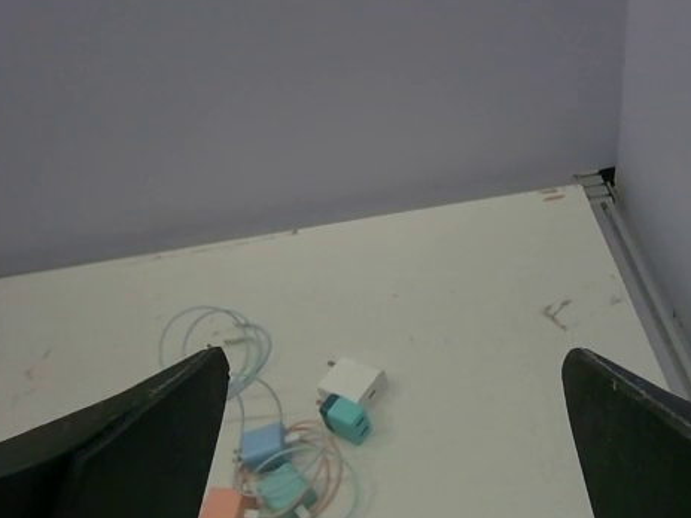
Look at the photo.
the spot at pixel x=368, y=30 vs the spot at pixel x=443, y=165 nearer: the spot at pixel x=368, y=30
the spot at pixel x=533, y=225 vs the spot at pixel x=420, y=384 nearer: the spot at pixel x=420, y=384
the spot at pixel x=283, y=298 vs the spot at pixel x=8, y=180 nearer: the spot at pixel x=283, y=298
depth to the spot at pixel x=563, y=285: 70.7 centimetres
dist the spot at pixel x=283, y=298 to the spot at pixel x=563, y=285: 37.3 centimetres
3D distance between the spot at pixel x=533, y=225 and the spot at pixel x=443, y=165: 17.3 centimetres
